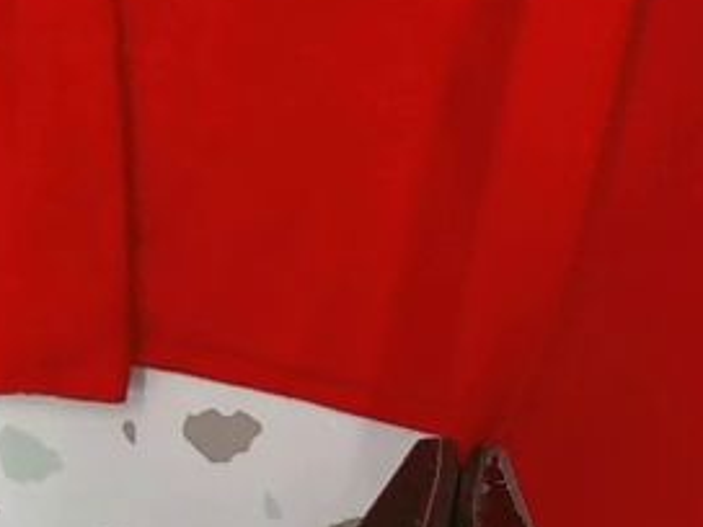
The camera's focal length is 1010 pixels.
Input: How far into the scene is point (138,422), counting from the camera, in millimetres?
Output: From the viewpoint of this photo, point (138,422) is 229 millimeters away.
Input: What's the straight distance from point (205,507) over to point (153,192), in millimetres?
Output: Straight-line distance, point (205,507) to point (153,192): 70 millimeters.
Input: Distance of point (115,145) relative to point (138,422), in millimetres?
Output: Taking depth into account, point (138,422) and point (115,145) are 60 millimeters apart.
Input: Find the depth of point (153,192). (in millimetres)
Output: In camera coordinates, point (153,192) has a depth of 218 millimeters.
